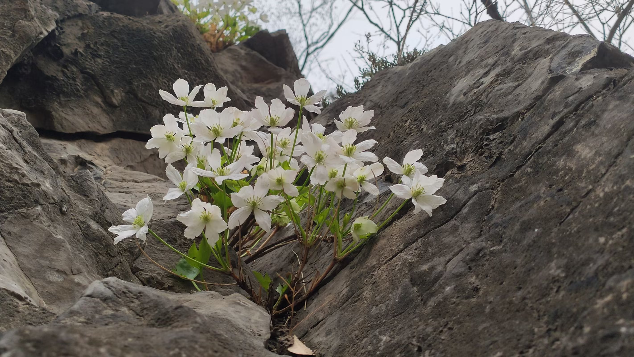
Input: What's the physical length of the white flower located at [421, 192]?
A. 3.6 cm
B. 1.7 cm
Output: A
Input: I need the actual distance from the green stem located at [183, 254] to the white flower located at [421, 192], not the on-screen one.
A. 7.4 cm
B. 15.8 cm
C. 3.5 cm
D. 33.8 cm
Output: B
